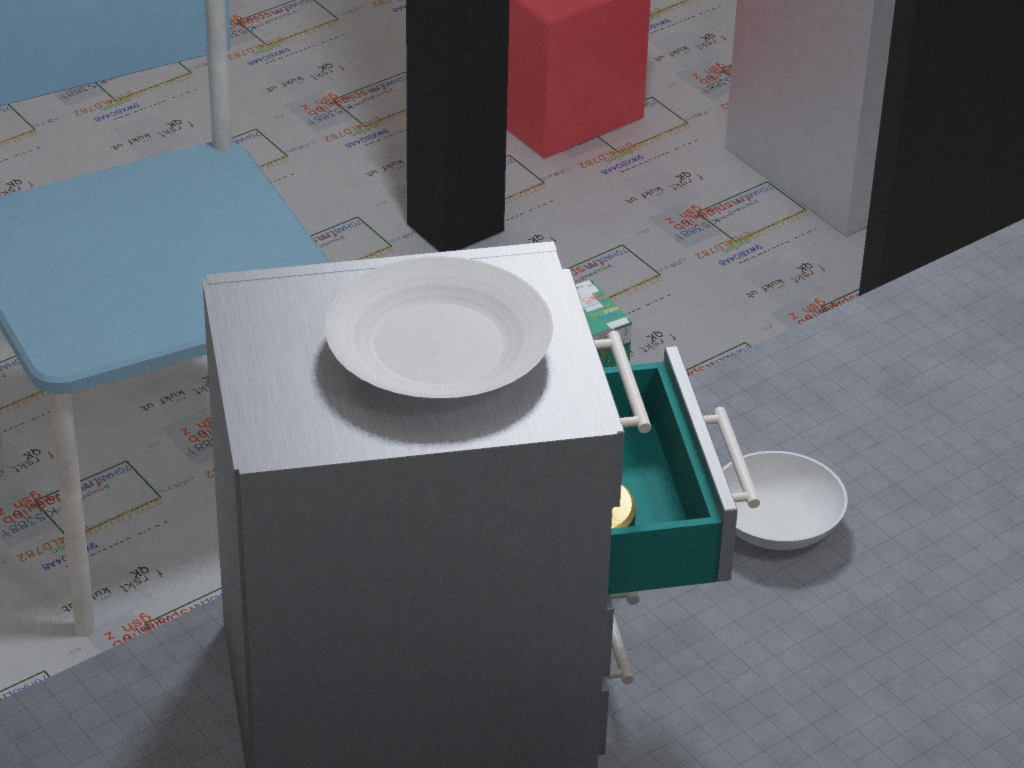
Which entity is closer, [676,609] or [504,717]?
[504,717]

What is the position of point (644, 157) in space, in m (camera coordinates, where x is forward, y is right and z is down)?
(4.783, 0.225, -0.385)

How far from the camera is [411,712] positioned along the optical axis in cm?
244.0

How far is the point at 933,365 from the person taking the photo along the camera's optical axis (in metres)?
3.017

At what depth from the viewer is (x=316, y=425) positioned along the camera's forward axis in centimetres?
227.9

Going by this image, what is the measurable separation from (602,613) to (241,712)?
1.160 ft

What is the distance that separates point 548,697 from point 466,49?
202.9 centimetres

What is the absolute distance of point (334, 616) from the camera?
234.9 centimetres

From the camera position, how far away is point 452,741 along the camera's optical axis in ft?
8.112

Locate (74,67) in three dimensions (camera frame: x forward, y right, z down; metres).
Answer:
(3.789, -0.589, -0.426)

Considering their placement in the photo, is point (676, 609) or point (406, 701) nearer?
point (406, 701)

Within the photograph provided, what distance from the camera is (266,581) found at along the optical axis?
2.310 metres

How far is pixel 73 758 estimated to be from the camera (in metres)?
2.554

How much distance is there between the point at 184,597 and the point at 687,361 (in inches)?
35.79

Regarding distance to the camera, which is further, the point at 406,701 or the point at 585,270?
the point at 585,270

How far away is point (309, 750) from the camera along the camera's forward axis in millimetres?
2446

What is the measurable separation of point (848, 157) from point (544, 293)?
7.189 feet
